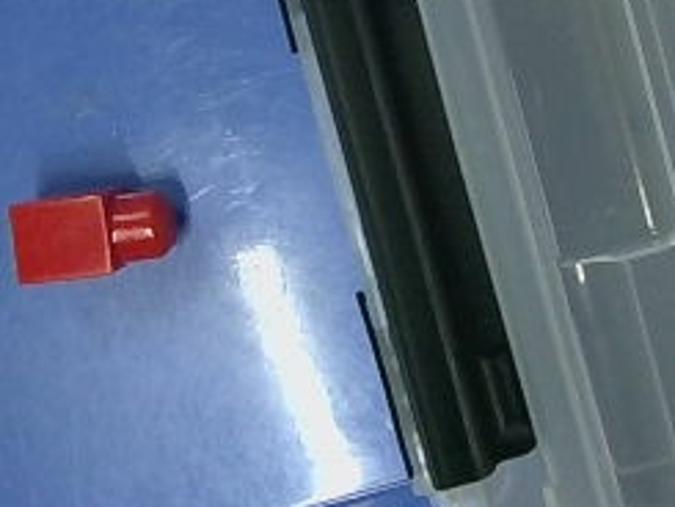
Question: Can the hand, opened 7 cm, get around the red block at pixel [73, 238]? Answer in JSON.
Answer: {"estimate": true}

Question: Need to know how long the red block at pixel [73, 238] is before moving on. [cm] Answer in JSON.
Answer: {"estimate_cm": 5.9}

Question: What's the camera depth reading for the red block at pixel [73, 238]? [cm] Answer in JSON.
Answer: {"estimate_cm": 48.9}

